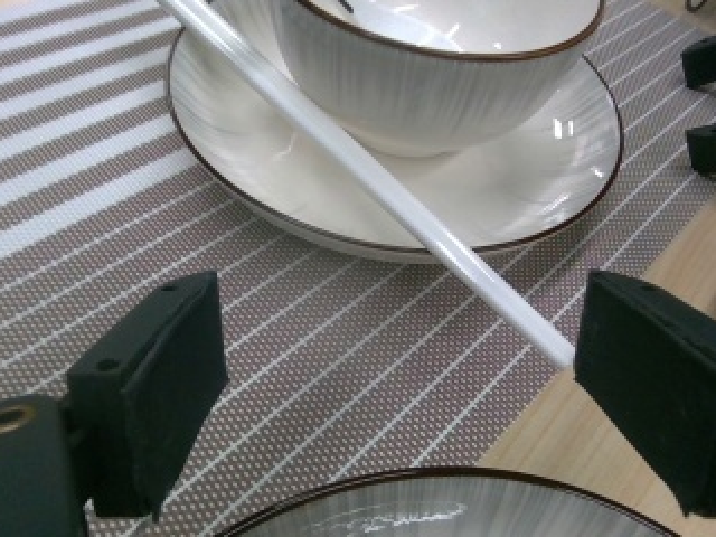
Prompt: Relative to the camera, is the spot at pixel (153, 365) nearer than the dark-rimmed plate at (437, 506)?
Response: yes

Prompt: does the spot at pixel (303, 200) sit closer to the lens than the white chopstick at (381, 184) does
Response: no

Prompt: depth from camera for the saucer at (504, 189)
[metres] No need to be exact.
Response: 0.20 metres

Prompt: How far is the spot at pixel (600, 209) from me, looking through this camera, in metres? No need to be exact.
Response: 0.21 metres

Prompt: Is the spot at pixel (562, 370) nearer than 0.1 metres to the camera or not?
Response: no

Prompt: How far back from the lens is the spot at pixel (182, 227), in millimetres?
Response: 179 millimetres

